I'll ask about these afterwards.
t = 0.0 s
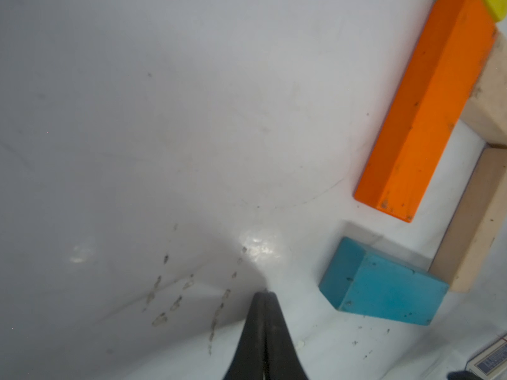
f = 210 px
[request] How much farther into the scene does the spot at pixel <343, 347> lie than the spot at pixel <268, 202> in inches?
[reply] ~1.7 in.
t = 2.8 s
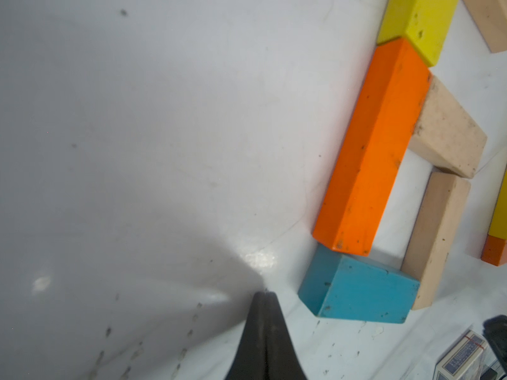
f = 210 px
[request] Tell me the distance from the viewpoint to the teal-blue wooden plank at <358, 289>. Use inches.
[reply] ~4.0 in.
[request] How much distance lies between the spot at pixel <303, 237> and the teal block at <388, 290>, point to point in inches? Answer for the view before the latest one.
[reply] ~2.1 in.
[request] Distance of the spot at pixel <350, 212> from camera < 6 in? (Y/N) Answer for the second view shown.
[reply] Y.
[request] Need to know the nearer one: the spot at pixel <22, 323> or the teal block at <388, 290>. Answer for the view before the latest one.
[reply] The spot at pixel <22, 323>.
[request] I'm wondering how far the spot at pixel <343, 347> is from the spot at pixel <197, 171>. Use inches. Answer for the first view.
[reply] ~5.2 in.
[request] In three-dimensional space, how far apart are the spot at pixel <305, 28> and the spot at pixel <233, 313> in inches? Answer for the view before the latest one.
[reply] ~4.3 in.
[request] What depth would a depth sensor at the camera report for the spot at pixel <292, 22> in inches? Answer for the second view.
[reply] ~2.9 in.
